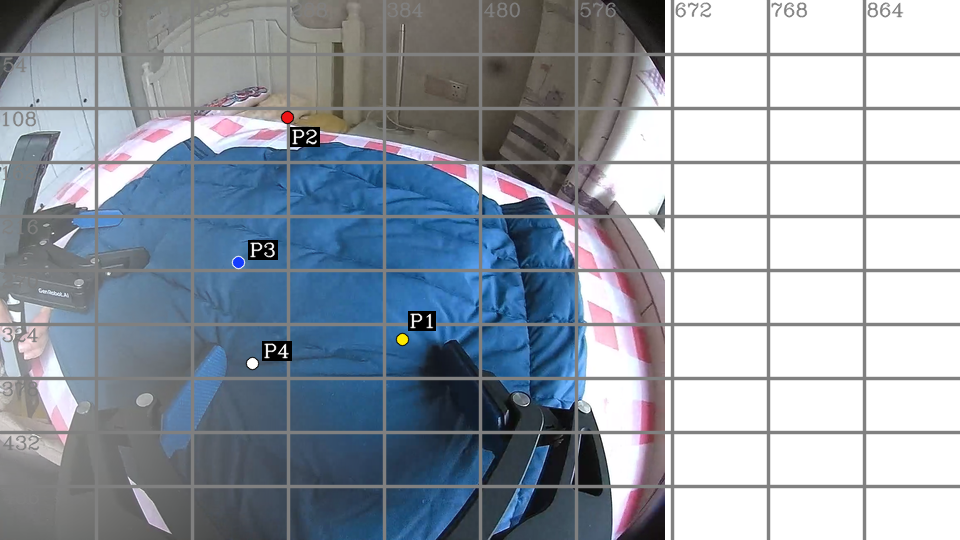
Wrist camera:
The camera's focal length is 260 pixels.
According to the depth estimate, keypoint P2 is 89.1 cm from the camera.
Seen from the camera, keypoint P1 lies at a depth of 10.9 cm.
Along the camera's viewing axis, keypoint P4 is 10.9 cm out.
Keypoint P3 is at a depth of 13.8 cm.
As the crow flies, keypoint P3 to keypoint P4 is 5.8 cm.
